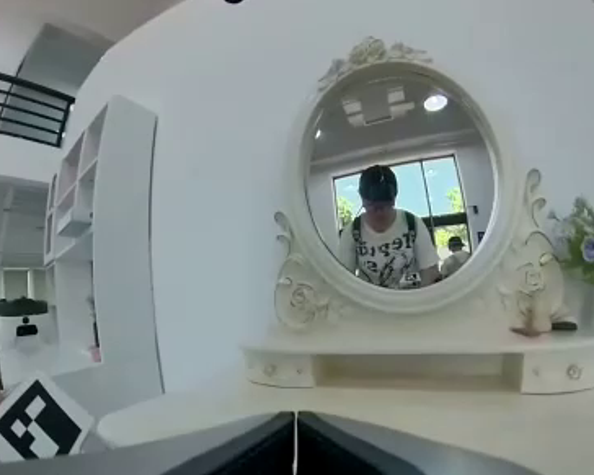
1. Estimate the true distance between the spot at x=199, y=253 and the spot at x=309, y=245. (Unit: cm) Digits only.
42.4
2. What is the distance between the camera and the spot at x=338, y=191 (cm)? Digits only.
60.8
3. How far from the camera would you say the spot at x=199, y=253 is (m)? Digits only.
0.809
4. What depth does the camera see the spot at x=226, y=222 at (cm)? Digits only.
76.6
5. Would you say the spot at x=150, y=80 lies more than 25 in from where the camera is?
Yes.
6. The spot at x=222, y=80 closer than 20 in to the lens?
No.
